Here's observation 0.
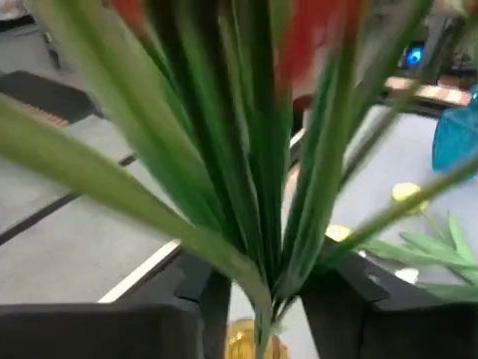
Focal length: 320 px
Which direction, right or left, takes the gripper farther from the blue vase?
Left.
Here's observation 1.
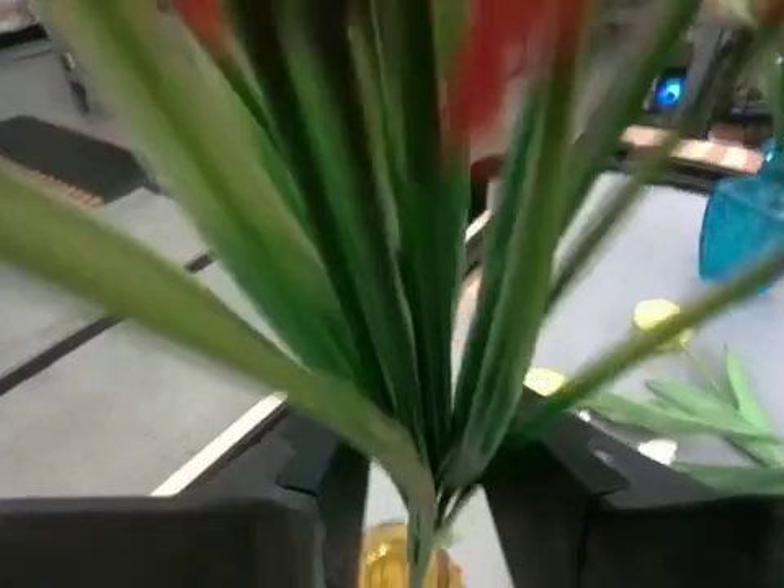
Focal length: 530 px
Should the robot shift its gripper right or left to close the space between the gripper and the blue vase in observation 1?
Right.
